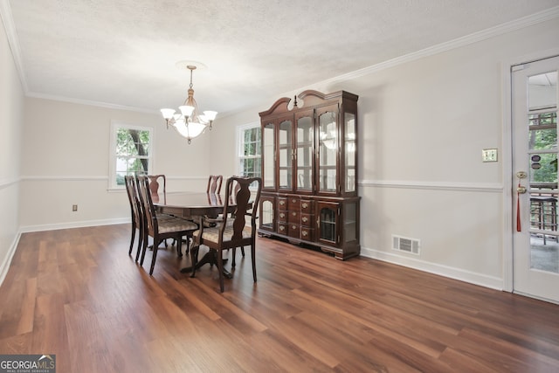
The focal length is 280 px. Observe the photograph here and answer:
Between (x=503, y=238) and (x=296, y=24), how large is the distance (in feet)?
8.90

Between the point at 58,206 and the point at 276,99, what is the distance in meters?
4.43

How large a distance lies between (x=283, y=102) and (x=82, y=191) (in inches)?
167

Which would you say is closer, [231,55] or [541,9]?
[541,9]

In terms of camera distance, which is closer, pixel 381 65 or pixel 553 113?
pixel 553 113

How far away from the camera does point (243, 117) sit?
5906mm

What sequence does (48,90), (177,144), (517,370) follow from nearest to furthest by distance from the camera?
(517,370), (48,90), (177,144)

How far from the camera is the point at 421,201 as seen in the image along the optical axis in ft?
10.3

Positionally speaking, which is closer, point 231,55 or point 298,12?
point 298,12

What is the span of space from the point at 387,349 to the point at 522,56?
2.71 m

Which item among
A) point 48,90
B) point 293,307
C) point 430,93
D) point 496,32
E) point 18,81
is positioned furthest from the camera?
point 48,90

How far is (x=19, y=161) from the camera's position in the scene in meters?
4.48

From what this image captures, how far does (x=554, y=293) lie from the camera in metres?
2.31

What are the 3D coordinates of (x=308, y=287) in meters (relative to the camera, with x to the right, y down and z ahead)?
(0.27, 0.93, 2.59)

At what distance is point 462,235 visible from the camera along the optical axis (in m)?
2.83

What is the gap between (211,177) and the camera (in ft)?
15.9

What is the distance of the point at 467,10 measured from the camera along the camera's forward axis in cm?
234

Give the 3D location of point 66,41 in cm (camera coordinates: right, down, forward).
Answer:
(-222, -151, 295)

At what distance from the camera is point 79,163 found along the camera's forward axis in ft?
17.6

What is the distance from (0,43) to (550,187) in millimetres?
4821

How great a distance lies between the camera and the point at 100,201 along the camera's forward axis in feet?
18.4

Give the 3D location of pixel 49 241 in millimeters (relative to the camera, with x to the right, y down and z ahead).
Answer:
(-3421, 818, 4199)

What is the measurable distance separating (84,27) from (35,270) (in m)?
2.50
